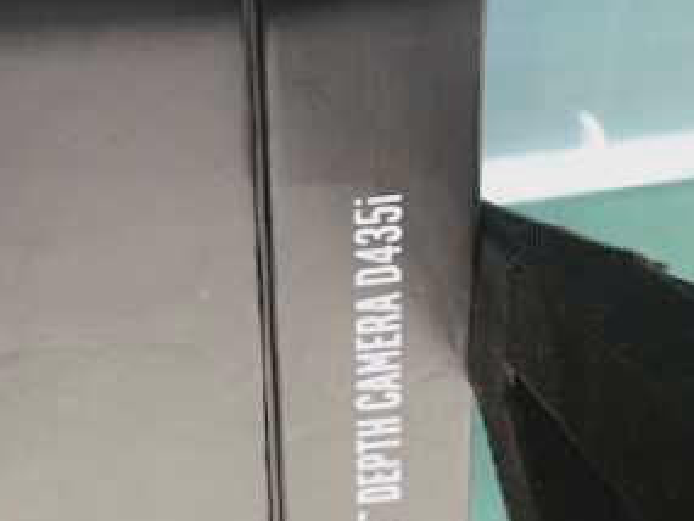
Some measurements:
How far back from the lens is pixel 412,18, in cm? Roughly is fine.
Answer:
14 centimeters.
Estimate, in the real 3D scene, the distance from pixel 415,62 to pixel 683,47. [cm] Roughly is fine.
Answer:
23 centimeters.
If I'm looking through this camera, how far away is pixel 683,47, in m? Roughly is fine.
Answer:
0.35 meters.
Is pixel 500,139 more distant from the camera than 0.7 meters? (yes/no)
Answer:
No.
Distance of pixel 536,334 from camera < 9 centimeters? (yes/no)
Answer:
No.
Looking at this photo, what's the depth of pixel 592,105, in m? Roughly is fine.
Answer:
0.33 meters.
